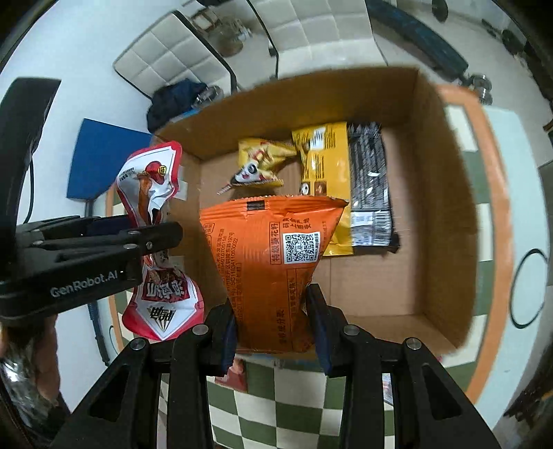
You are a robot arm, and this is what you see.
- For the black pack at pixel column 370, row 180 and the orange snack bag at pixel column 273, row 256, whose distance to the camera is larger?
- Of the pair the black pack at pixel column 370, row 180 and the orange snack bag at pixel column 273, row 256, the one farther out is the black pack.
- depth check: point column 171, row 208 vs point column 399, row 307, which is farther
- Between point column 171, row 208 and point column 399, row 307, the object deeper in the scene is point column 171, row 208.
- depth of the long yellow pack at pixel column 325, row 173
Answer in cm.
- The camera sees the long yellow pack at pixel column 325, row 173 at a depth of 21.3 centimeters.
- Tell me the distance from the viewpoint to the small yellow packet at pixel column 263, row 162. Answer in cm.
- Measured from the camera, the small yellow packet at pixel column 263, row 162 is 24.4 centimeters away.
